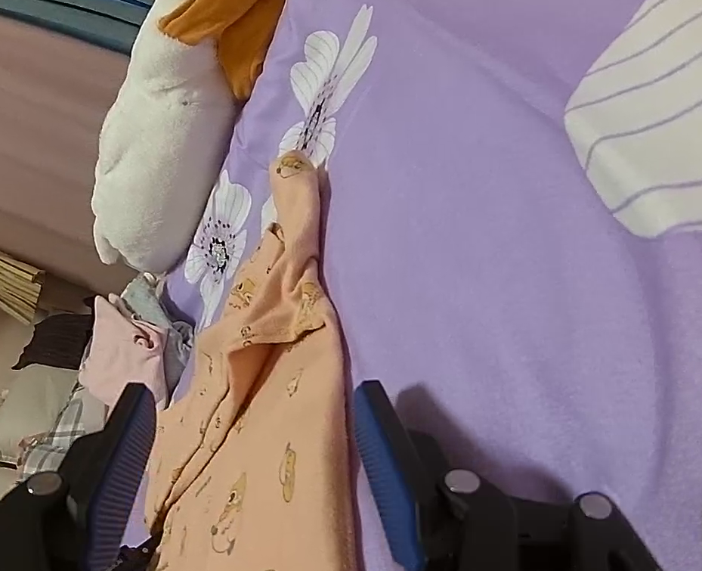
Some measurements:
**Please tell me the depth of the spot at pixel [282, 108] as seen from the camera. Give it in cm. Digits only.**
51.3

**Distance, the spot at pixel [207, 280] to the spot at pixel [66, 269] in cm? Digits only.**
139.7

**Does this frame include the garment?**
Yes

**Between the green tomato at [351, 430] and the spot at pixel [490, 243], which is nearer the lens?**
No green tomato in view

